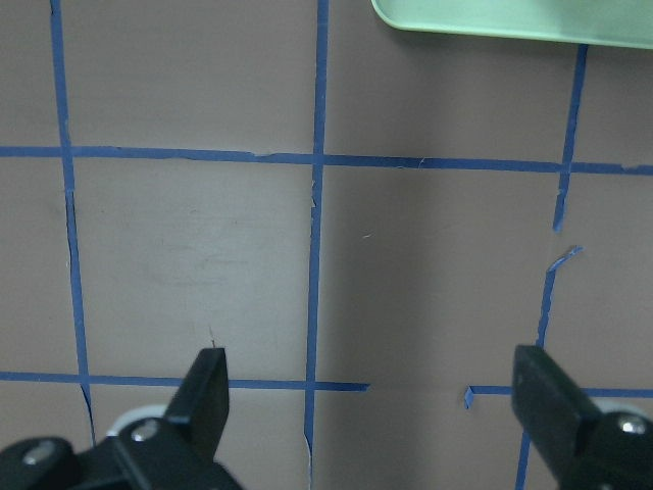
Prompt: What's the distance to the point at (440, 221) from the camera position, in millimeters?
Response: 468 mm

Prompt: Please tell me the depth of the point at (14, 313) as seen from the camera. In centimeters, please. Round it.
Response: 48 cm

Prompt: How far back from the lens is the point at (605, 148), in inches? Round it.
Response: 18 in

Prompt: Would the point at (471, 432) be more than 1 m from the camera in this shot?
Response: no

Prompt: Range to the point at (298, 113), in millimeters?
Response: 444 mm

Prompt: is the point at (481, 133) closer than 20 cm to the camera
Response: no

